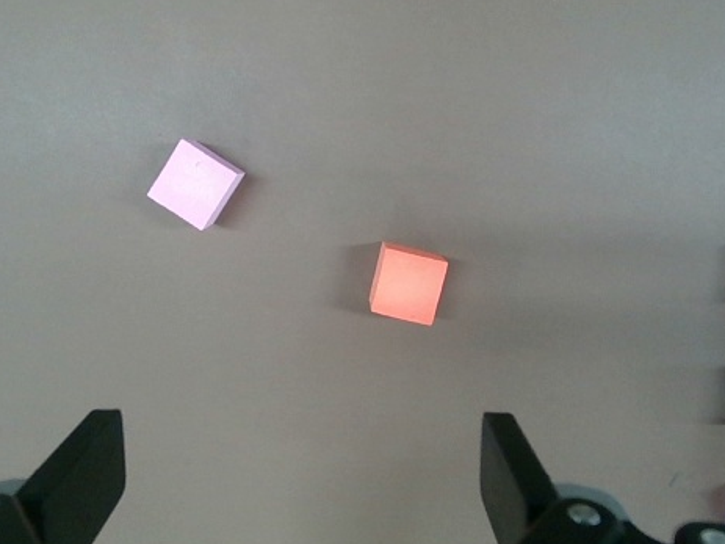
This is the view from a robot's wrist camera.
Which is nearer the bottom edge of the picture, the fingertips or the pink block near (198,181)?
the fingertips

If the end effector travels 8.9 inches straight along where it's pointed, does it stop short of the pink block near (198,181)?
yep

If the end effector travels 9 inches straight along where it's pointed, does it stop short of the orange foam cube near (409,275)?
yep

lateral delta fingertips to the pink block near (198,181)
12.1 centimetres to the left

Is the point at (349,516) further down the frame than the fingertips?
yep

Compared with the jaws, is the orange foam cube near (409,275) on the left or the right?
right

